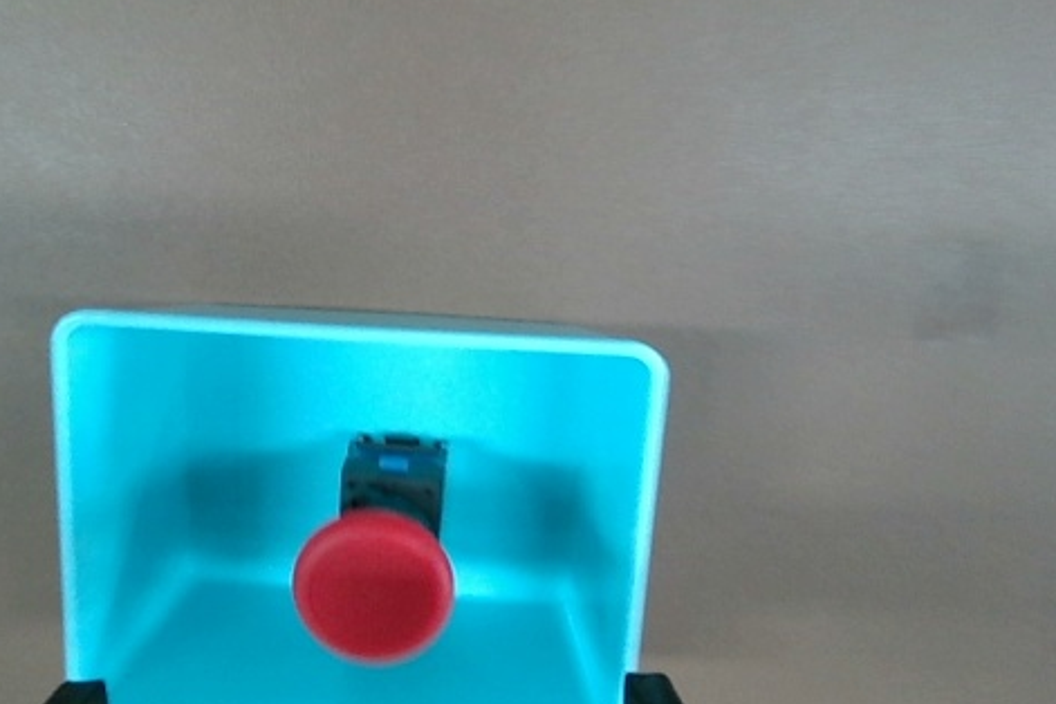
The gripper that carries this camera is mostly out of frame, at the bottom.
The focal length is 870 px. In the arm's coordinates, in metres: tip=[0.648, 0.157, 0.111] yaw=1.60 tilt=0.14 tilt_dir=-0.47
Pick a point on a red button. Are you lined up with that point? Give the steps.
Red button: at (371, 572)
Where the gripper would land: (393, 597)
Error right in the image ≈ -0.005 m
Error up in the image ≈ 0.006 m
Image right, in the arm's axes = (cos(yaw), sin(yaw)) = (cos(1.60), sin(1.60)) = (-0.029, 1.000)
Image up, in the arm's axes = (-sin(yaw), cos(yaw)) = (-1.000, -0.029)
Move = error right × image right + error up × image up = -0.005 × (-0.029, 1.000) + 0.006 × (-1.000, -0.029) = (-0.006, -0.005) m
Goal = tip + move = (0.648, 0.157) + (-0.006, -0.005) = (0.642, 0.152) m
Distance to move = √((-0.006)² + (-0.005)²) = 0.008 m
Lined up (within 0.02 m)? 0.008 < 0.02, so yes
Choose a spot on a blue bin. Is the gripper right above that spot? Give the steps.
Blue bin: at (207, 424)
Where the gripper would land: (393, 597)
Error right in the image ≈ -0.069 m
Error up in the image ≈ 0.019 m
Image right, in the arm's axes = (cos(yaw), sin(yaw)) = (cos(1.60), sin(1.60)) = (-0.029, 1.000)
Image up, in the arm's axes = (-sin(yaw), cos(yaw)) = (-1.000, -0.029)
Move = error right × image right + error up × image up = -0.069 × (-0.029, 1.000) + 0.019 × (-1.000, -0.029) = (-0.017, -0.070) m
Goal = tip + move = (0.648, 0.157) + (-0.017, -0.070) = (0.631, 0.087) m
Distance to move = √((-0.017)² + (-0.070)²) = 0.072 m
Lined up (within 0.02 m)? 0.072 ≥ 0.02, so no
